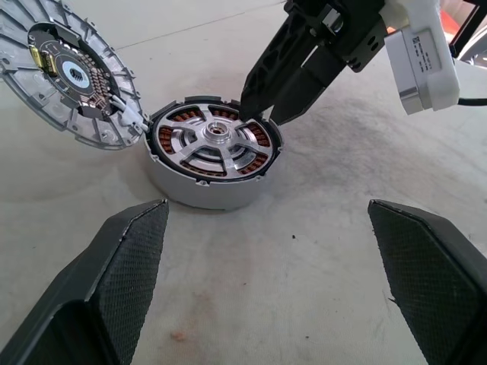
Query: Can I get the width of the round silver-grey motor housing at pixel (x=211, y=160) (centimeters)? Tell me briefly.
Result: About 9.1 cm across.
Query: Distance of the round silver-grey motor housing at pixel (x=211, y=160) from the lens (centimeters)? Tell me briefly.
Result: Looks like 20.6 cm.
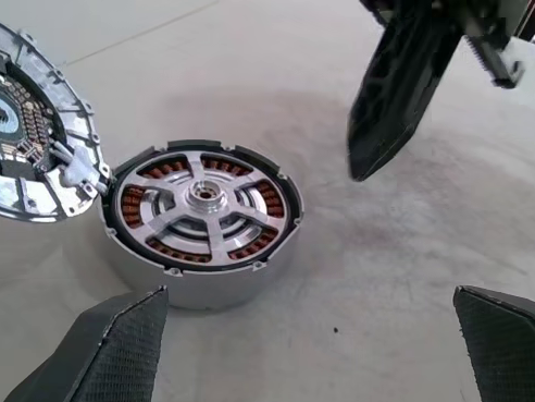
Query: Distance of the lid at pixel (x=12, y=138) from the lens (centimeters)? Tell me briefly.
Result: Looks like 15.4 cm.
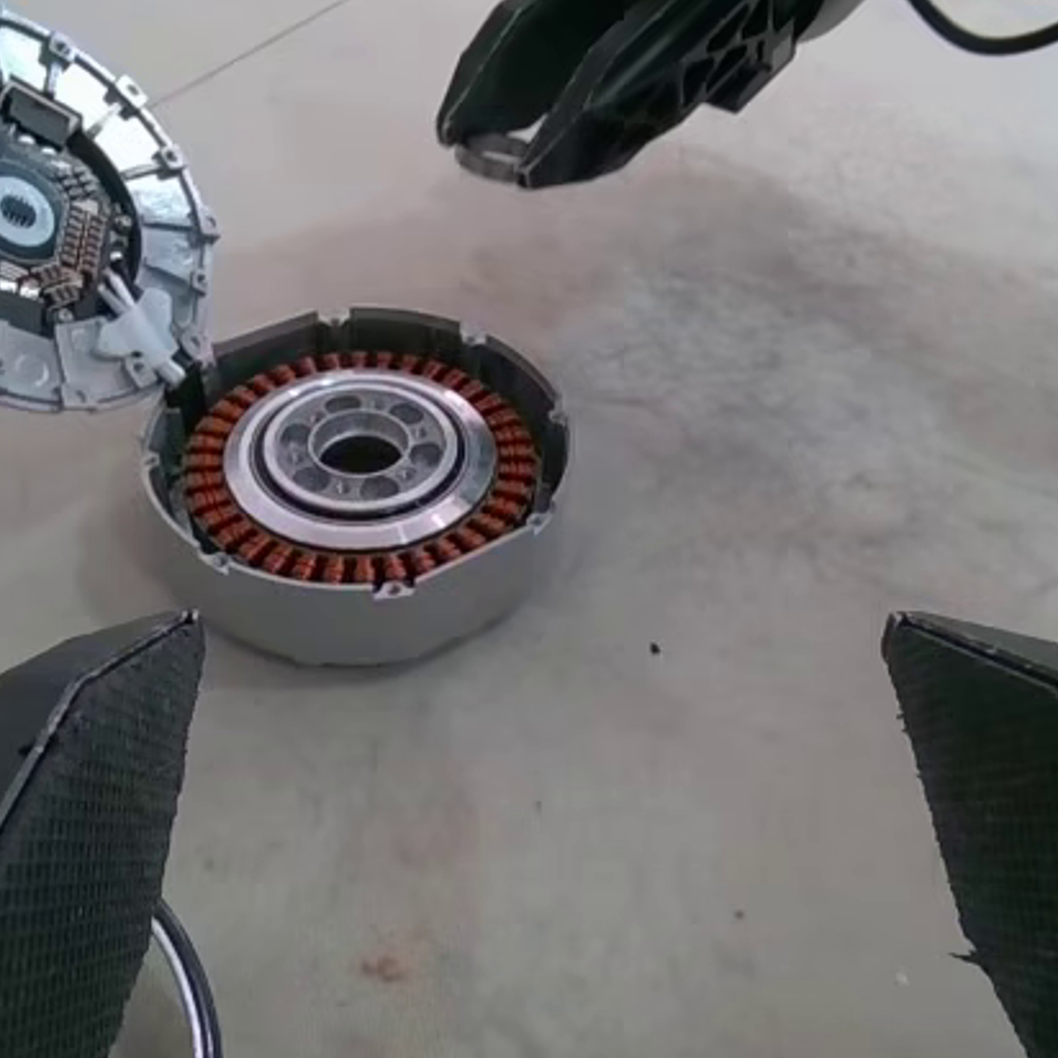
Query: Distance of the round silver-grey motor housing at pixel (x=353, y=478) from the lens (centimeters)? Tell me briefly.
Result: Looks like 21.5 cm.
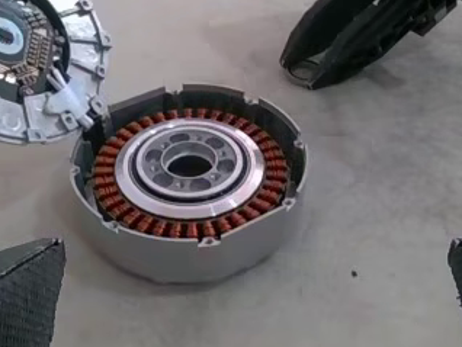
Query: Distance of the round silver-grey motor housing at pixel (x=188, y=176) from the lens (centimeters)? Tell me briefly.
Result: Looks like 23.1 cm.
